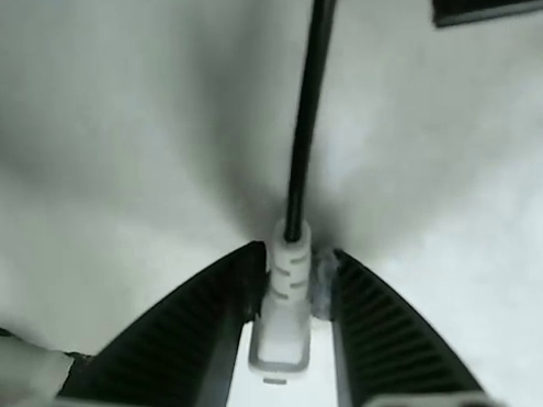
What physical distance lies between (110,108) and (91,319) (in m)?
0.09

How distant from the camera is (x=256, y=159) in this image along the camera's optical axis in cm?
11.1

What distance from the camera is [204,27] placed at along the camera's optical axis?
9.4cm

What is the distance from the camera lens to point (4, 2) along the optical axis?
0.10 metres

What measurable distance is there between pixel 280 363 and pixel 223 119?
0.210 feet

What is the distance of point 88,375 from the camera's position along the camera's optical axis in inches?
3.47

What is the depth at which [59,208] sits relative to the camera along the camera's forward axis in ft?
0.45

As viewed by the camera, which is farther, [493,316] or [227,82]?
[493,316]

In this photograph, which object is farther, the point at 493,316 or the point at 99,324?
the point at 99,324

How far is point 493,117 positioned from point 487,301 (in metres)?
0.05

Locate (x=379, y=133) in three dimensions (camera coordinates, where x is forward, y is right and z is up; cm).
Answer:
(10.0, 2.2, 1.4)

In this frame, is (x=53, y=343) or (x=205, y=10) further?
(x=53, y=343)

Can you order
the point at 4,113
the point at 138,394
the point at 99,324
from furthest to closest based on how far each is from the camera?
the point at 99,324 → the point at 4,113 → the point at 138,394

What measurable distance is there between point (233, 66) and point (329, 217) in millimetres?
42

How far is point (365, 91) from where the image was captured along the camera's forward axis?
0.10 m

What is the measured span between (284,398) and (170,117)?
0.356ft

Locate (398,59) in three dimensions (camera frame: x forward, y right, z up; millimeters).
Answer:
(89, 23, 26)

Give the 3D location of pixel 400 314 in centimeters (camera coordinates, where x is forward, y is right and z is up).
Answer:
(10.2, 2.6, -2.3)

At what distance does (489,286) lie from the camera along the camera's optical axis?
11.9cm

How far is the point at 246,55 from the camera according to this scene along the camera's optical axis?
0.314ft

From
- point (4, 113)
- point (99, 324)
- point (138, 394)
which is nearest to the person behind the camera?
point (138, 394)

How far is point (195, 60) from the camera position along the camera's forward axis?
0.10 m
